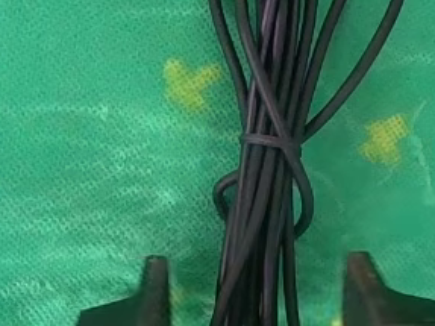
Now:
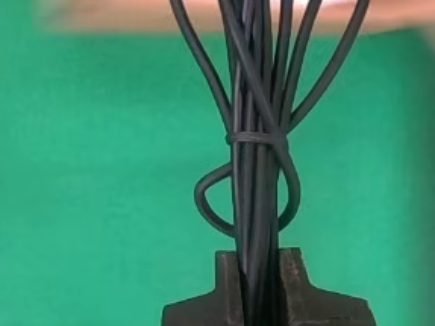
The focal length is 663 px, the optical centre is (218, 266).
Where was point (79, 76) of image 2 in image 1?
out of view
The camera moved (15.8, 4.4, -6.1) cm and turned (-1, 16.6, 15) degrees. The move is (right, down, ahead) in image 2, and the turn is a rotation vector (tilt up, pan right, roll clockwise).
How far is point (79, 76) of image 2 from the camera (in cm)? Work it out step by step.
Match in image 1: out of view, so can't triangulate
Depth by eye ≈ 30.8 cm
